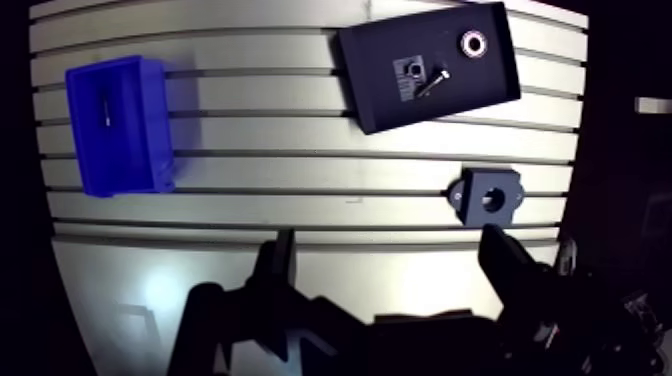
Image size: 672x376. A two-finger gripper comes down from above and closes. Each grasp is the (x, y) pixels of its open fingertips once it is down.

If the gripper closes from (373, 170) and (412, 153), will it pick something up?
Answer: No

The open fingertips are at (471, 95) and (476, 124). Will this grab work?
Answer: No

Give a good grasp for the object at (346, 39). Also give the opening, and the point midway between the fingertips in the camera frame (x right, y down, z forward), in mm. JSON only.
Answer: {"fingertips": [[335, 110], [386, 99]], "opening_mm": 61, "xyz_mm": [46, -101, 439]}

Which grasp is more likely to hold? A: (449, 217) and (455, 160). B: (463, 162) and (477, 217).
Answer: B

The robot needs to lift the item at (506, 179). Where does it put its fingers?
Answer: [[480, 218], [485, 157]]

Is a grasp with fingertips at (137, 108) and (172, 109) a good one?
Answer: Yes

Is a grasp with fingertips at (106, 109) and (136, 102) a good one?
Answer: No

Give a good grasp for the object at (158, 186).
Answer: [[138, 112], [171, 108]]

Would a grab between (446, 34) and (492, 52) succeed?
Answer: Yes

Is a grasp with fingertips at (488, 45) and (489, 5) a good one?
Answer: No

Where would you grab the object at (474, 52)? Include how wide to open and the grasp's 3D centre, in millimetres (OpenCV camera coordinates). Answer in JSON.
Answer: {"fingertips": [[467, 21], [472, 68]], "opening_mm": 59, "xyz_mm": [184, -182, 426]}

